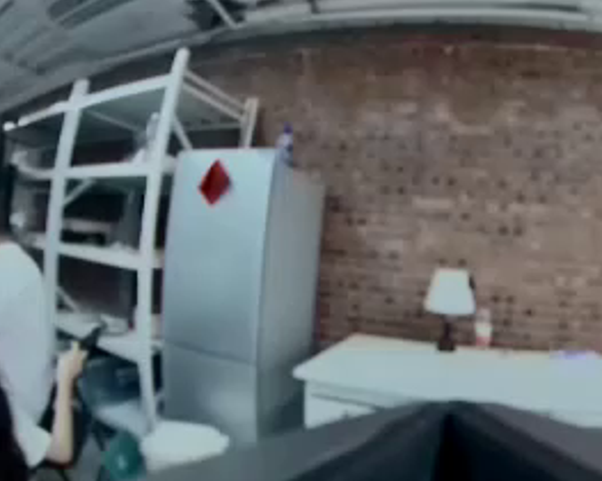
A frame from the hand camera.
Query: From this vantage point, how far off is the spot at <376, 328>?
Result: Around 1.74 m
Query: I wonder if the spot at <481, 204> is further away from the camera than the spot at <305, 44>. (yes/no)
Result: No
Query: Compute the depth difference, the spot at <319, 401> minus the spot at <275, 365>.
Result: Around -0.36 m
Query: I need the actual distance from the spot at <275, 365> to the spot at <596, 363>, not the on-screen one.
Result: Around 1.38 m
